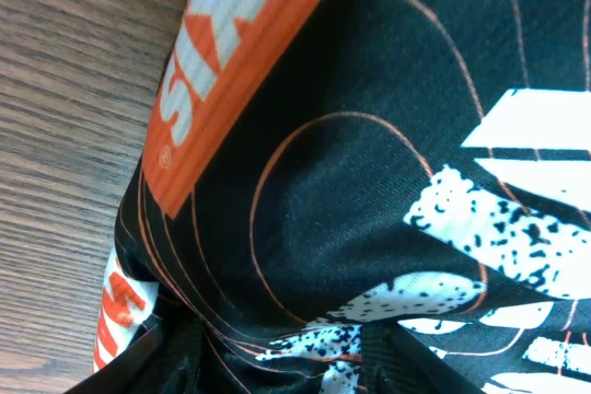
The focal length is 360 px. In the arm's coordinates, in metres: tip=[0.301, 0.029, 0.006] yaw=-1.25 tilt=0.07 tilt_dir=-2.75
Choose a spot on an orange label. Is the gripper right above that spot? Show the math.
Orange label: at (211, 76)
Going straight down, the gripper lands at: (281, 323)
Gap right in the picture ≈ -0.011 m
Gap up in the picture ≈ 0.066 m
Picture right, in the arm's axes = (cos(yaw), sin(yaw)) = (cos(-1.25), sin(-1.25)) = (0.315, -0.949)
Picture up, in the arm's axes = (-sin(yaw), cos(yaw)) = (0.949, 0.315)
Move = gap right × picture right + gap up × picture up = -0.011 × (0.315, -0.949) + 0.066 × (0.949, 0.315) = (0.059, 0.031) m
New position = tip + move = (0.301, 0.029) + (0.059, 0.031) = (0.360, 0.060) m
Length of the move = √(0.059² + 0.031²) = 0.067 m
Lined up (within 0.02 m)? 0.067 ≥ 0.02, so no
